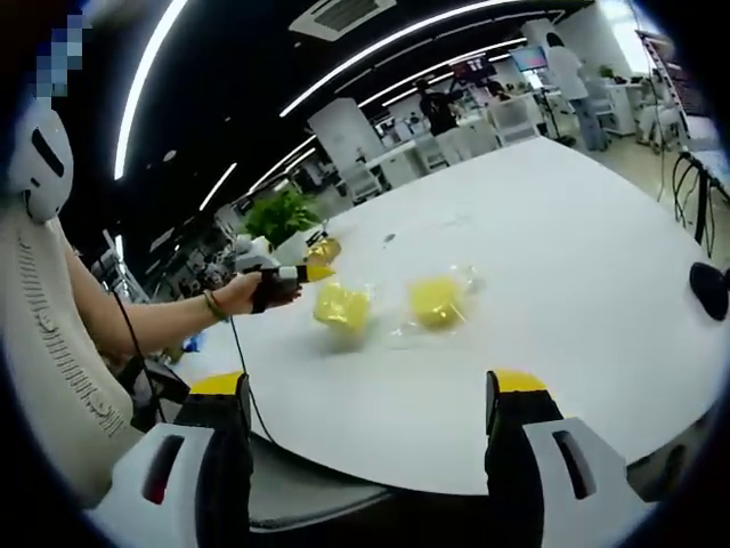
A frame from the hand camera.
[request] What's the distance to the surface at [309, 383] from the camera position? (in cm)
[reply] 38.7
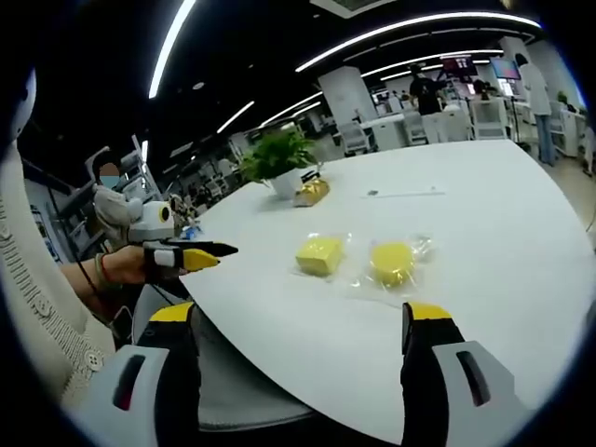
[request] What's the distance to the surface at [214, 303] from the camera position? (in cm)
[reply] 45.3
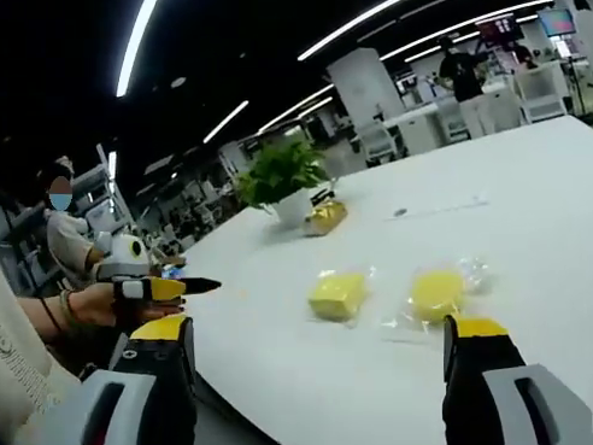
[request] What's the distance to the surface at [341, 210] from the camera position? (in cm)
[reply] 83.0
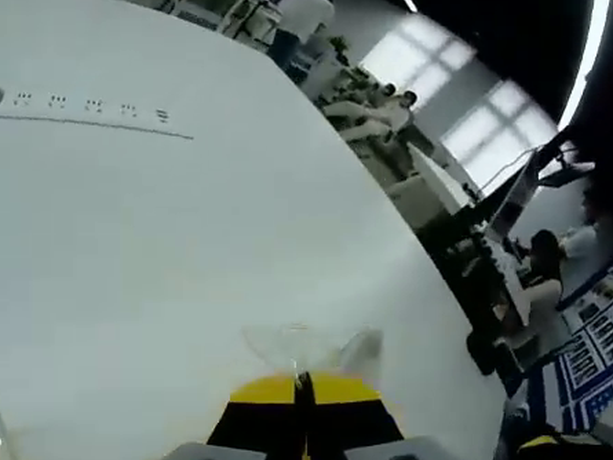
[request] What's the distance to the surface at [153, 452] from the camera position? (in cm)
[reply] 10.4
